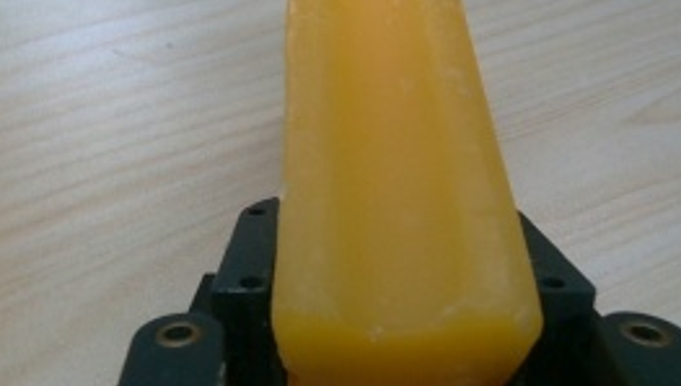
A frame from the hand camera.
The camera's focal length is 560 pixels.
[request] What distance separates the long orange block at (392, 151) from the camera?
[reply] 78 mm
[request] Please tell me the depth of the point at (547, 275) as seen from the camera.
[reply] 80 mm
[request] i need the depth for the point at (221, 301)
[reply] 77 mm
